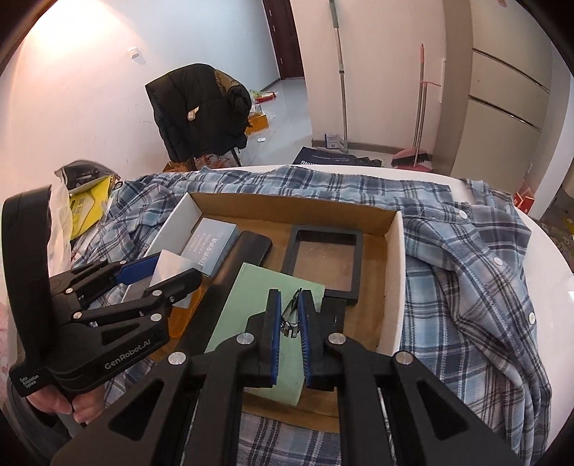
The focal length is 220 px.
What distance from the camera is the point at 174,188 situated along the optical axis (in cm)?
30.9

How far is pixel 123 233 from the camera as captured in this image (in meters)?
0.262

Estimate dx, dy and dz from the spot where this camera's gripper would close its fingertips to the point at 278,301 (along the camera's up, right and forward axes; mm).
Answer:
(5, -5, -21)

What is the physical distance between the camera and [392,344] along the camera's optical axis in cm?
12.1

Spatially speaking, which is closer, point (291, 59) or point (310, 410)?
point (310, 410)

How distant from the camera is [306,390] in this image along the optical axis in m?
0.142

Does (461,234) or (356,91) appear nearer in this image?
(461,234)

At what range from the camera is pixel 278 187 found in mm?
274

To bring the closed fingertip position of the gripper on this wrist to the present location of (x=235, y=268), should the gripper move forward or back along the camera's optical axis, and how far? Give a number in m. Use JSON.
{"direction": "forward", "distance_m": 0.076}

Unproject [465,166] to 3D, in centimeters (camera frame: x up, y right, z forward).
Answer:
(39.2, 96.5, 84.7)

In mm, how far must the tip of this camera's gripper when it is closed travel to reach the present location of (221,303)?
85

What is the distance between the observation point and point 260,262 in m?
0.210

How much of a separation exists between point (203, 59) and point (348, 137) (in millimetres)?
1858

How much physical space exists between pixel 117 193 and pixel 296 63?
4.134m

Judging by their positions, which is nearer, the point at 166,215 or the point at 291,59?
the point at 166,215

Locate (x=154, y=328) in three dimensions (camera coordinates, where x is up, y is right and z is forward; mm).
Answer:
(-49, -72, 98)

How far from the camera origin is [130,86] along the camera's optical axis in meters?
1.095

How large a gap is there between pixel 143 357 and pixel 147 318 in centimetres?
2.4

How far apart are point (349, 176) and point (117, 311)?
288 millimetres

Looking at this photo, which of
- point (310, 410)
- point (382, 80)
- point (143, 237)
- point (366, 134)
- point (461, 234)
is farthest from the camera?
point (366, 134)

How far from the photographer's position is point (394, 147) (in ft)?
4.470

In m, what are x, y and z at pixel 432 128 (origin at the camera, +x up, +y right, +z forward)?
(0.755, 0.998, 1.117)

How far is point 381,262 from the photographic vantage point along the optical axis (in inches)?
7.70

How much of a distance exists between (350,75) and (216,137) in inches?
37.29

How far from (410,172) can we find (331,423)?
313 mm

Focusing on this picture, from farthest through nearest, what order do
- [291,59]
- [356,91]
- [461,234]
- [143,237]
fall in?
[291,59] → [356,91] → [143,237] → [461,234]

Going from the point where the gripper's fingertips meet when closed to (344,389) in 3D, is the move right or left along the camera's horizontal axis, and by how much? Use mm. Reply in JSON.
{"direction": "right", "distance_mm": 18}
